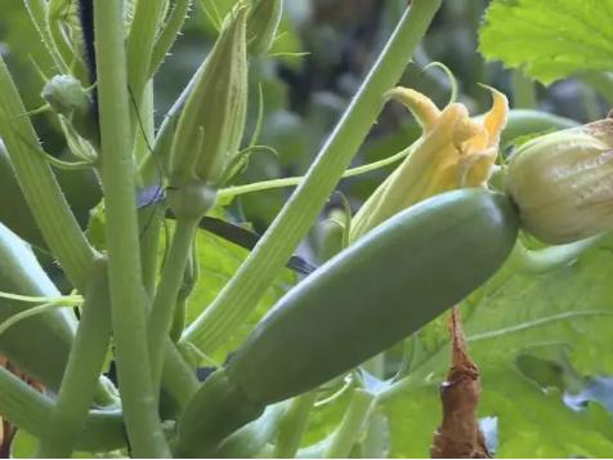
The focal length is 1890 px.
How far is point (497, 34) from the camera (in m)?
1.07
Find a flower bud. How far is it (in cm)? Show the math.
Position in the image: (213, 111)
Endpoints: (191, 183), (244, 8)
Apparent span = √((244 − 191)² + (183 − 8)²) = 183 px
Real span ≈ 7.2 cm
Depth = focal length × real span ÷ apparent span = 1890 × 7.2 ÷ 183 = 74.4 cm
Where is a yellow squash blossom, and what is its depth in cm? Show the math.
Position in the image: (437, 156)
Endpoints: (349, 235), (505, 97)
Apparent span = √((505 − 349)² + (235 − 97)²) = 208 px
Real span ≈ 8.8 cm
Depth = focal length × real span ÷ apparent span = 1890 × 8.8 ÷ 208 = 80.0 cm
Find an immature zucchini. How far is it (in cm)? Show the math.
Position in the image: (356, 307)
Endpoints: (178, 446), (508, 201)
Apparent span = √((508 − 178)² + (446 − 201)²) = 411 px
Real span ≈ 15.7 cm
Depth = focal length × real span ÷ apparent span = 1890 × 15.7 ÷ 411 = 72.2 cm
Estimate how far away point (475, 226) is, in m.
0.72
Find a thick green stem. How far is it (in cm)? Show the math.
Position in the image: (169, 294)
Endpoints: (152, 384), (186, 219)
Apparent span = √((186 − 152)² + (384 − 219)²) = 168 px
Real span ≈ 6.8 cm
Depth = focal length × real span ÷ apparent span = 1890 × 6.8 ÷ 168 = 76.5 cm
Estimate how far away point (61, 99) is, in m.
0.74
